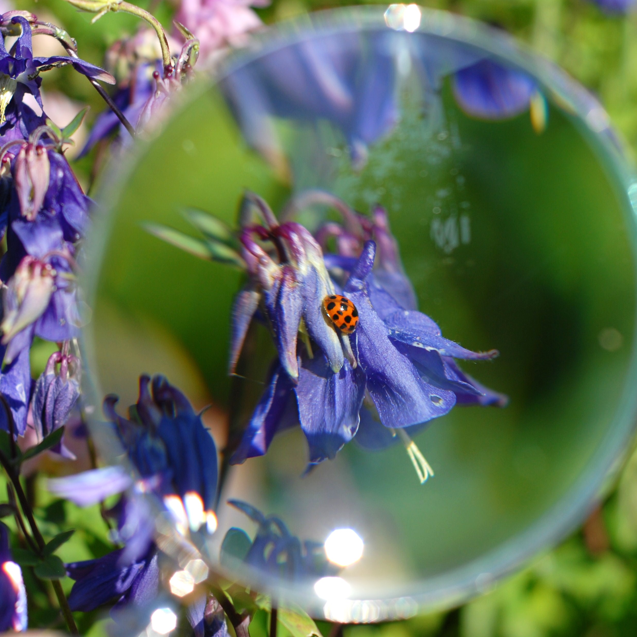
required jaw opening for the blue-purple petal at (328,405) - 1.1cm.
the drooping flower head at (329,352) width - 4.4cm.
